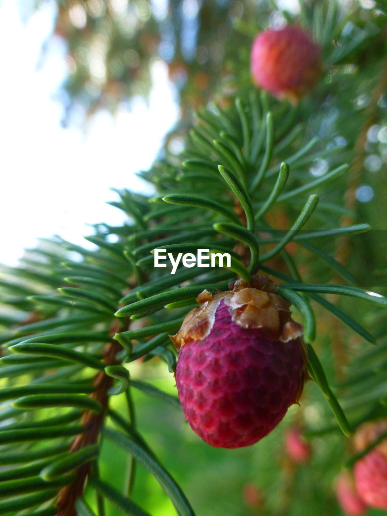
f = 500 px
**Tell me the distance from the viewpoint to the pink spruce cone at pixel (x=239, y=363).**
Roughly 53 millimeters

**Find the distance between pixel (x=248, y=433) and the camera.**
Roughly 54 millimeters

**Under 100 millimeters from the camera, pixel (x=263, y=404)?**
Yep

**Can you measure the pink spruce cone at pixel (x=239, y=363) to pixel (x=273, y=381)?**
Roughly 4 millimeters

